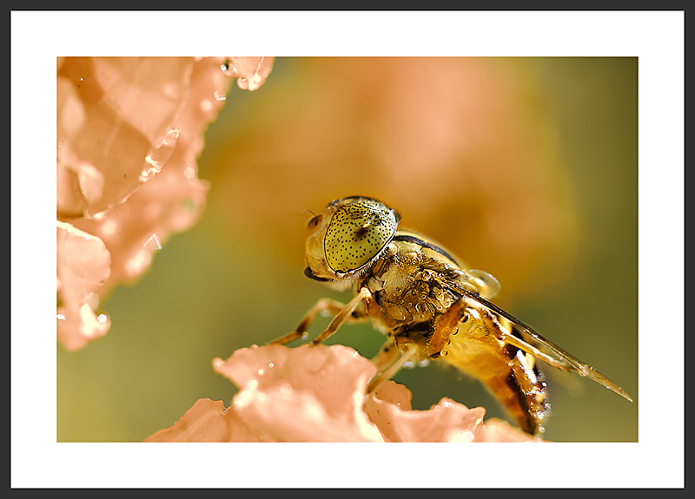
Between the fly at (426,308) and the spot at pixel (162,243), how far is it? Use cm. A rough figure will do. Tell me briefly.
approx 1 cm
Distance of the spot at pixel (501,249) from the lens? Use cm. A rough figure will do. Tell me briefly.
The camera is 4 cm from the spot at pixel (501,249).
Camera-to-spot at pixel (162,243) range? Use cm. A rough figure will do. Tell me briefly.
The camera is 3 cm from the spot at pixel (162,243).
What's the range from the camera to the spot at pixel (426,148)? Use cm. A rough figure will do. Tell me briefly.
Roughly 4 cm.
What's the camera depth reading for the fly at (426,308)? Use cm. A rough figure will do. Tell me briefly.
I'd say 3 cm.
Less than 1.7 cm from the camera: is that where the spot at pixel (517,131) is? Write 1 for yes and 0 for no.
0
